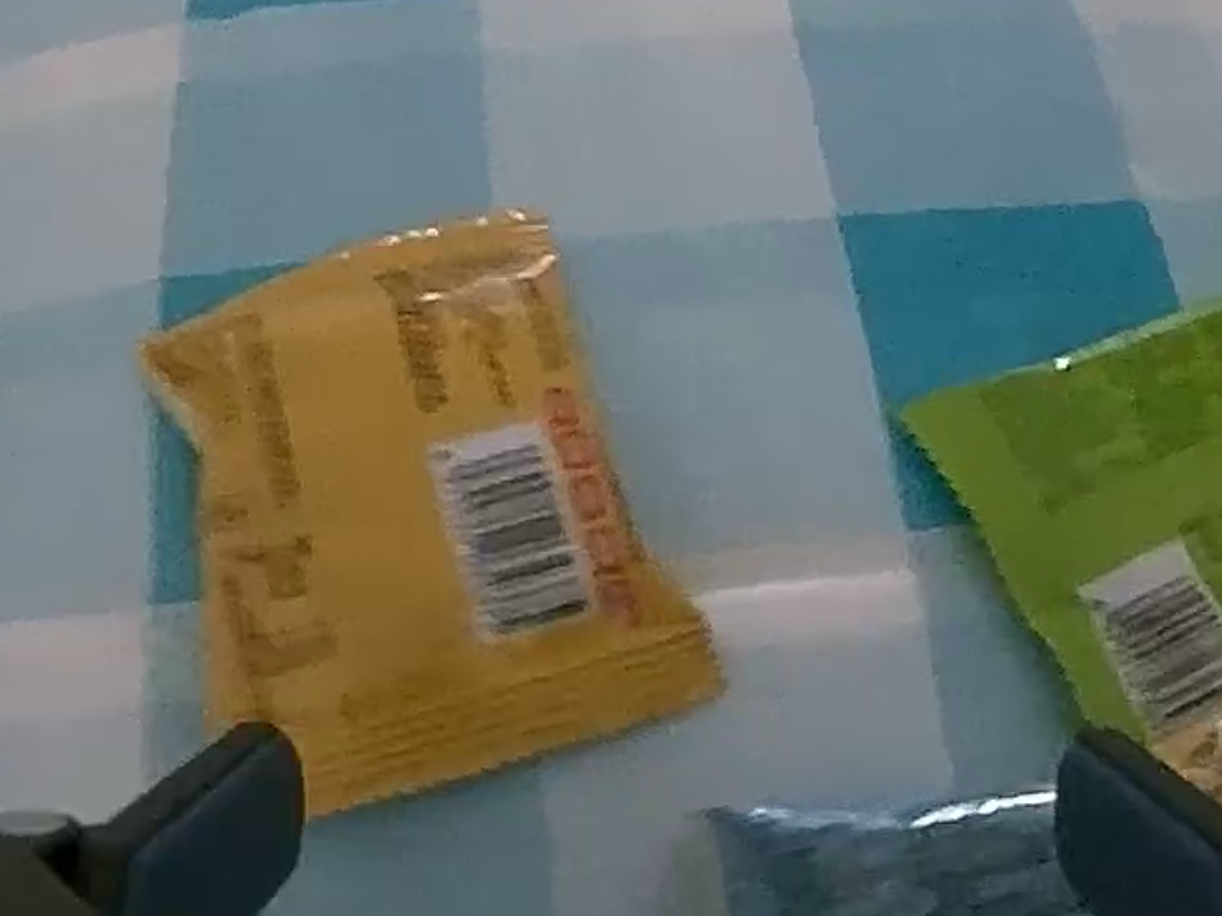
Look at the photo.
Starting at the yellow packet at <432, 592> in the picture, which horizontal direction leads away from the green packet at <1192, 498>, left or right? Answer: left
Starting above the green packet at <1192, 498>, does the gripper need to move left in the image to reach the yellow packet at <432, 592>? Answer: yes
